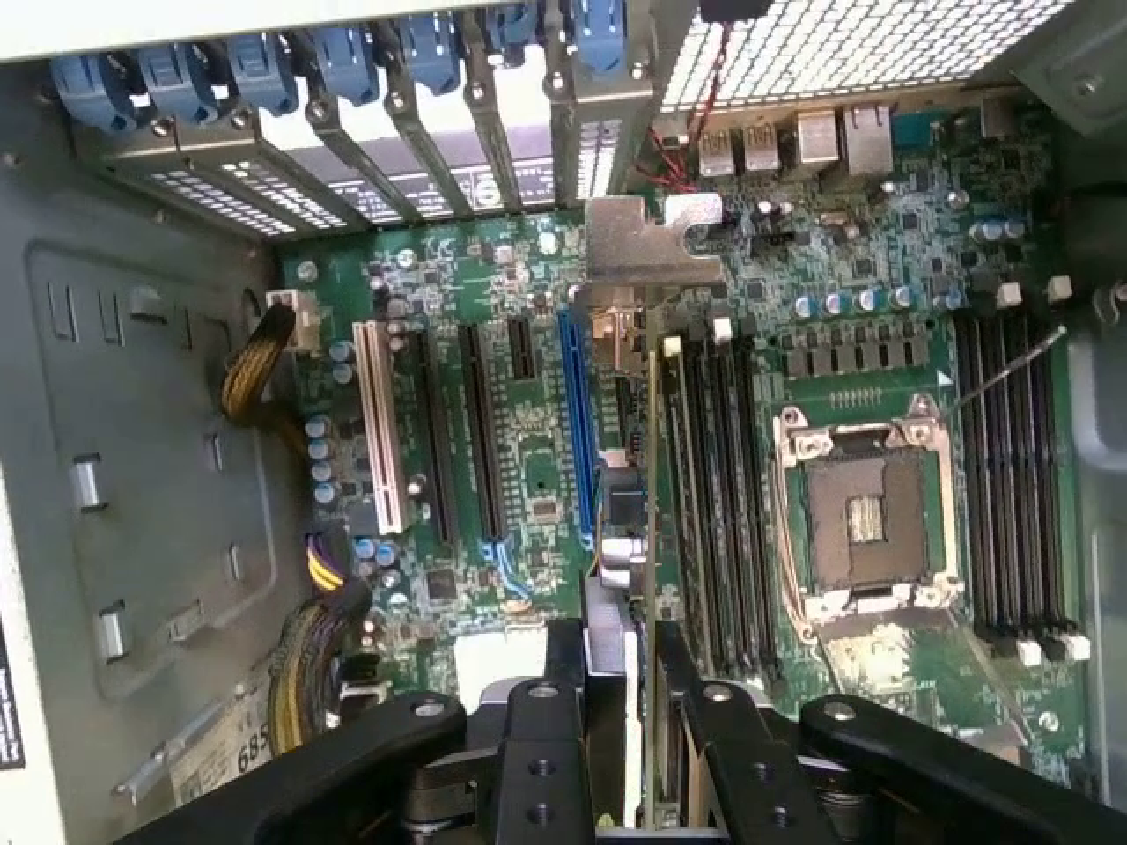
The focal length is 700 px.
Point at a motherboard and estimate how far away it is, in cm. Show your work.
Location: (867, 514)
Endpoints: (310, 474), (1069, 445)
Size in the image = √((1069 - 310)² + (474 - 445)²) = 760 px
True size ≈ 31.7 cm
Distance = focal length · true size / size in the image = 700 · 31.7 / 760 = 29.2 cm
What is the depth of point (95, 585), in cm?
17.0
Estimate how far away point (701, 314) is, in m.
0.286
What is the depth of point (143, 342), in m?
0.200
